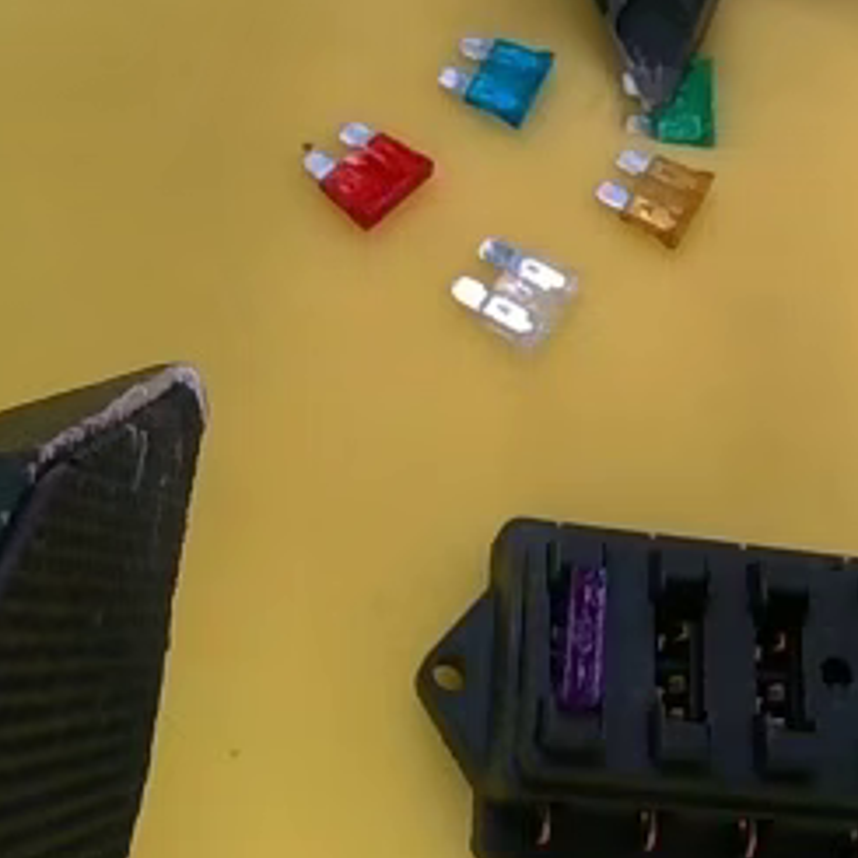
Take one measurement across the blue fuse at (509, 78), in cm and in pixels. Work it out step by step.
Physical span ≈ 1.7 cm
Endpoints: (462, 55), (538, 93)
Span in pixels = √((538 - 462)² + (93 - 55)²) = 85 px
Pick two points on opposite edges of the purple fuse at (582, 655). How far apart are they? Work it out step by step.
Physical span ≈ 2.1 cm
Endpoints: (576, 713), (592, 564)
Span in pixels = √((592 - 576)² + (713 - 564)²) = 150 px
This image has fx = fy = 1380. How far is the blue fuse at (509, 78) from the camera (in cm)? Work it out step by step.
Depth = focal length × physical span / span in pixels = 1380 × 1.7 / 85 = 27.6 cm
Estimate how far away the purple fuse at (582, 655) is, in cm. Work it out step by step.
Depth = focal length × physical span / span in pixels = 1380 × 2.1 / 150 = 19.3 cm
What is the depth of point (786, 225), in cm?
26.5
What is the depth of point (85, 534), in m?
0.079
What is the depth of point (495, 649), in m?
0.194
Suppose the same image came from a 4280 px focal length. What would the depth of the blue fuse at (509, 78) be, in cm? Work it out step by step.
Depth = focal length × physical span / span in pixels = 4280 × 1.7 / 85 = 85.6 cm
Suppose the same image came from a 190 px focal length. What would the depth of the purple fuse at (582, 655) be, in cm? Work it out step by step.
Depth = focal length × physical span / span in pixels = 190 × 2.1 / 150 = 2.7 cm
